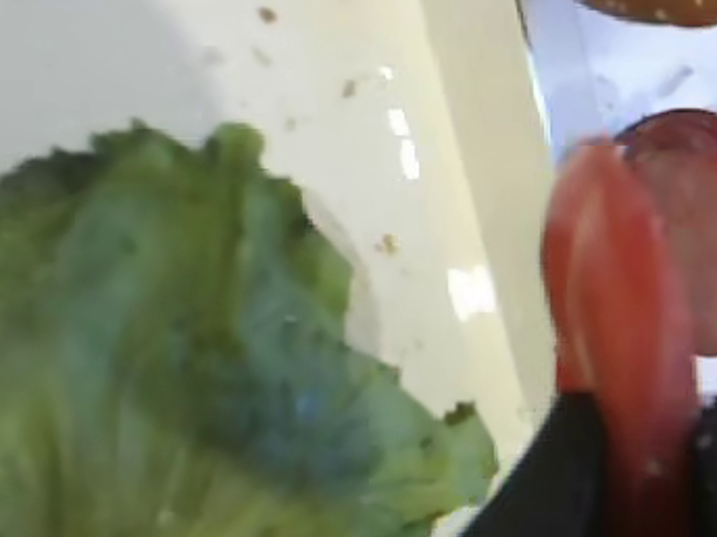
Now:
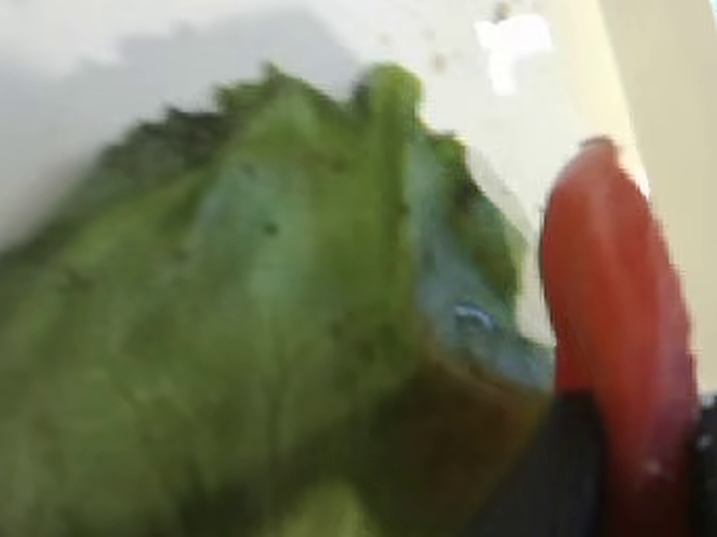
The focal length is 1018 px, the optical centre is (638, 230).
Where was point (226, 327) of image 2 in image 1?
[87, 318]
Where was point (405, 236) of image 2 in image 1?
[241, 255]
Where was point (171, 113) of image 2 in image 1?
[56, 152]
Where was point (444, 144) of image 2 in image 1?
[281, 186]
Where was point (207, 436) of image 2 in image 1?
[66, 400]
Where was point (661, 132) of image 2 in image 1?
[492, 190]
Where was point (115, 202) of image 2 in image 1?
[4, 216]
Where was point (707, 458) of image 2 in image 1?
on the gripper
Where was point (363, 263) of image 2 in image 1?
[206, 275]
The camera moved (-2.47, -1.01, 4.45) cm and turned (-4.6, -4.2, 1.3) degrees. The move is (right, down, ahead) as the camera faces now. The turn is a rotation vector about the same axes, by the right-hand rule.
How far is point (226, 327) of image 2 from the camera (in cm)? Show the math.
In image 1: (87, 318)
Lens distortion: small
Without the rotation = (87, 318) rotated by (4.6, 4.2, -1.3) degrees = (183, 246)
Parallax in y = 246 - 327 = -81 px
Pixels from centre = 246 - 230 = 16 px
Depth = (focal length × move down - pixels from centre × move ahead) / parallax = (1018 × (-1.01) - 16 × 4.45) / (-81) = (-1028.18 - 71.2) / (-81) = -1099.38 / (-81) = 13.6 cm
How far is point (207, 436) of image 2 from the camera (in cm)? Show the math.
In image 1: (66, 400)
Lens distortion: small
Without the rotation = (66, 400) rotated by (4.6, 4.2, -1.3) degrees = (169, 324)
Parallax in y = 324 - 436 = -112 px
Pixels from centre = 324 - 230 = 94 px
Depth = (focal length × move down - pixels from centre × move ahead) / parallax = (1018 × (-1.01) - 94 × 4.45) / (-112) = (-1028.18 - 418.3) / (-112) = -1446.48 / (-112) = 12.9 cm
